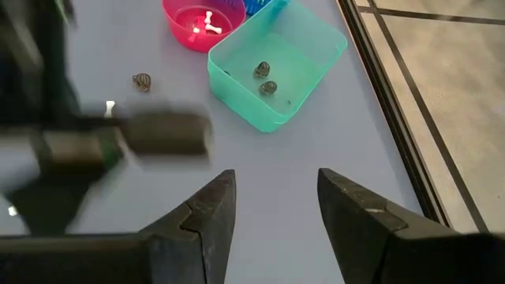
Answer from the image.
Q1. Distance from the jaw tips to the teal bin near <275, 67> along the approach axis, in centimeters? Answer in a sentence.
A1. Measured along the approach axis, the fingertips are short of the teal bin near <275, 67> by 32.2 centimeters.

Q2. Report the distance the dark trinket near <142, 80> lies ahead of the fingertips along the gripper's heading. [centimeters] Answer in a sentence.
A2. Only counting the approach direction, the dark trinket near <142, 80> is forward of the fingertip plane by 23.5 centimeters.

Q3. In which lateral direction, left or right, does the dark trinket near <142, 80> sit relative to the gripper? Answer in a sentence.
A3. Aligning the TCP with the dark trinket near <142, 80> requires a shift to the left.

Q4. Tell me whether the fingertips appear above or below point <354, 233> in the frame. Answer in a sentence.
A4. In the frame, the fingertips are above point <354, 233>.

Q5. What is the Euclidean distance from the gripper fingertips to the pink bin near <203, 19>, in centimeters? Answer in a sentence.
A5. The distance from the fingertips to the pink bin near <203, 19> is 37.0 centimeters.

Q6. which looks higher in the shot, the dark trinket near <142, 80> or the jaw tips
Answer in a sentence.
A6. The dark trinket near <142, 80> is higher in the shot.

